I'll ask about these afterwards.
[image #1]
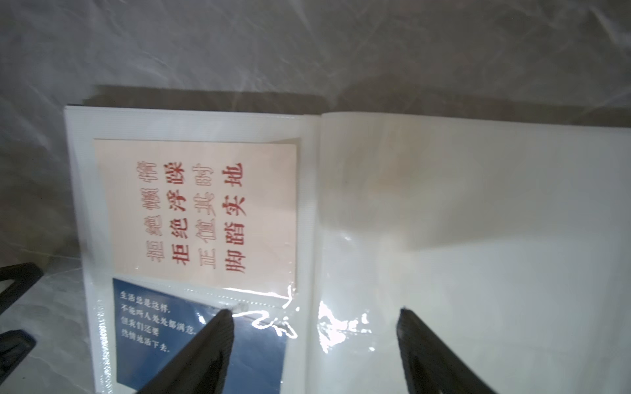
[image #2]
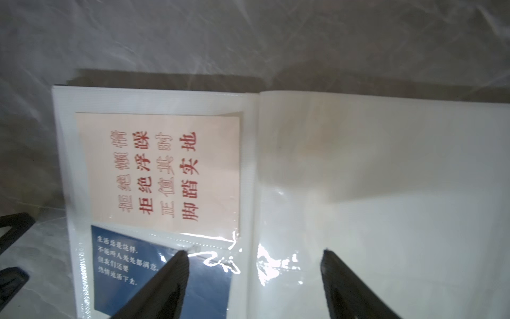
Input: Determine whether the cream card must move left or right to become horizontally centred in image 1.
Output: right
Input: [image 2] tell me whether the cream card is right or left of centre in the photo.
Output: left
